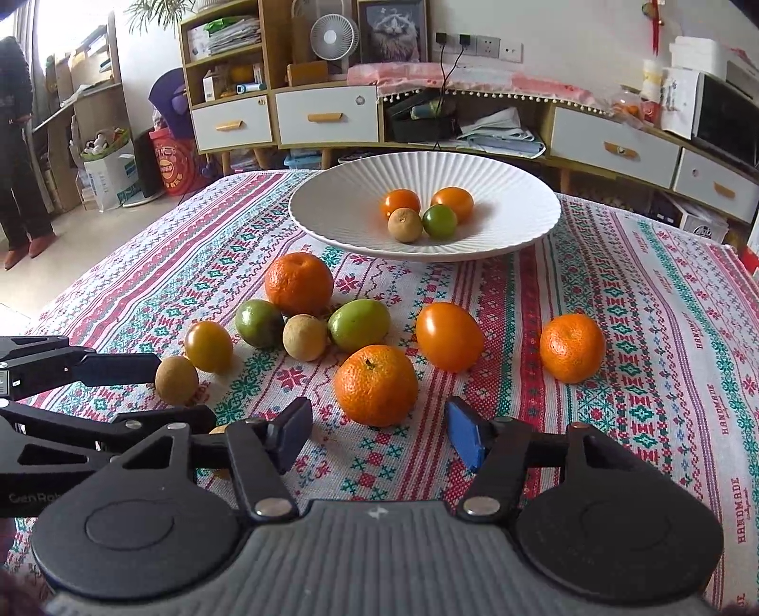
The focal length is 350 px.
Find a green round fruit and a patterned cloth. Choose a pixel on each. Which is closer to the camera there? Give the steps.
Green round fruit: pixel (439, 221), depth ≈ 25.2 cm
Patterned cloth: pixel (673, 300), depth ≈ 21.0 cm
Compare the depths: 21.0 < 25.2
Answer: patterned cloth
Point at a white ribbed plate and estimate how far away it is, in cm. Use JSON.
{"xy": [336, 206], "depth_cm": 28.3}
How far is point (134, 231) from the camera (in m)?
1.17
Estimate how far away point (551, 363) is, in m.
0.17
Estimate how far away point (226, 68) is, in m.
1.03
